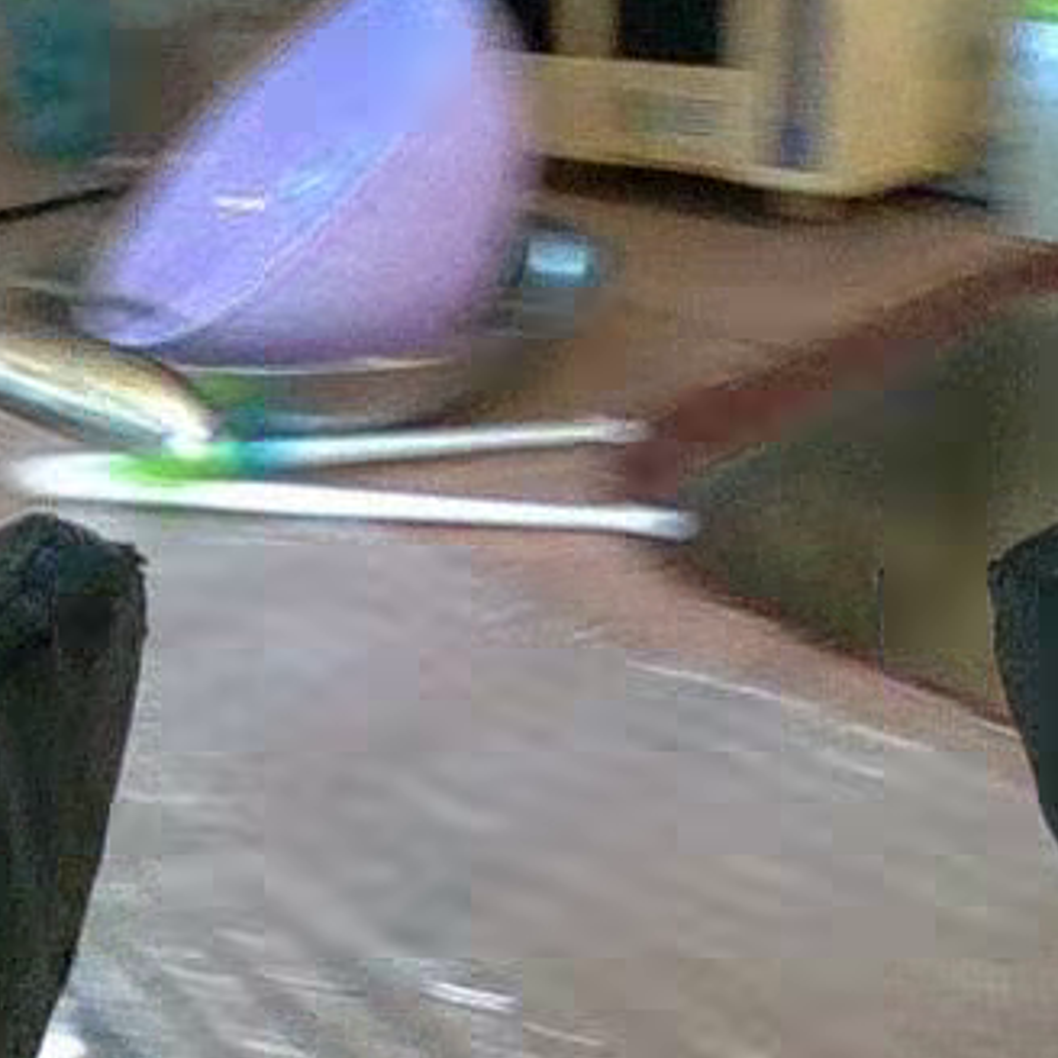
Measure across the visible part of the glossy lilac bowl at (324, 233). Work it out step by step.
True size ≈ 11.9 cm
Edges: (186, 363), (513, 57)
Apparent size = √((513 - 186)² + (363 - 57)²) = 448 px
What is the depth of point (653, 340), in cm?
42.1
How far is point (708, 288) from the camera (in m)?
0.467
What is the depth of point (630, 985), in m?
0.178
